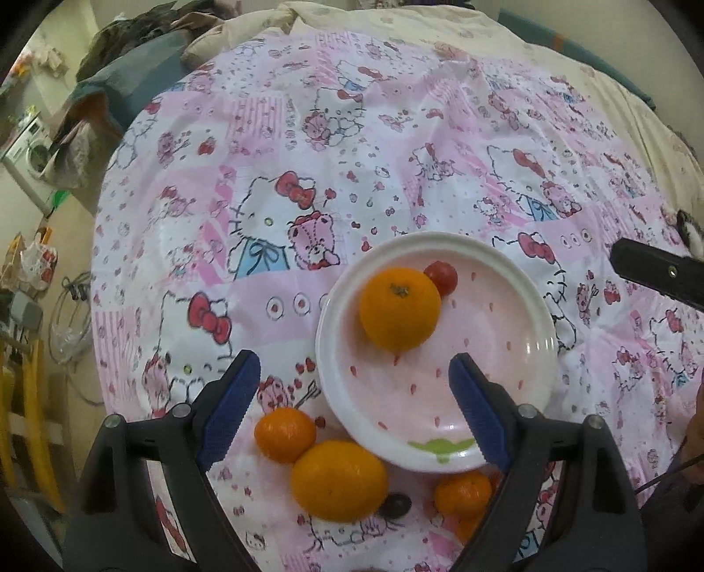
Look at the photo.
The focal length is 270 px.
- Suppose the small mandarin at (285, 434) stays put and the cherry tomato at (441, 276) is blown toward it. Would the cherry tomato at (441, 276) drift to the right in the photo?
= no
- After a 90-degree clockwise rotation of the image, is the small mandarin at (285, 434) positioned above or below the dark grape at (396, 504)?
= above
